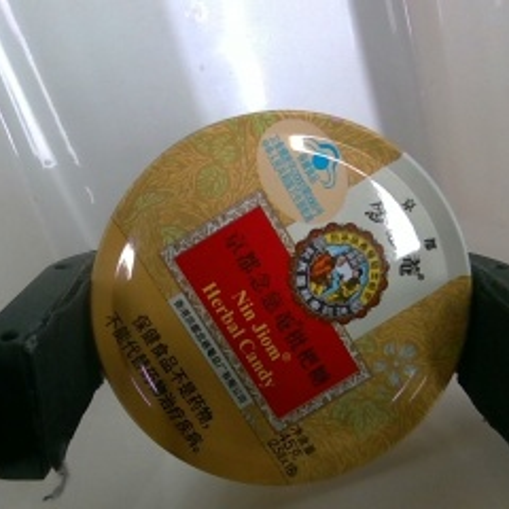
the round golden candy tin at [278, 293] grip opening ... 2.7 inches
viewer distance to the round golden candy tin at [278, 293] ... 3.2 inches
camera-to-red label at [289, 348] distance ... 3.3 inches
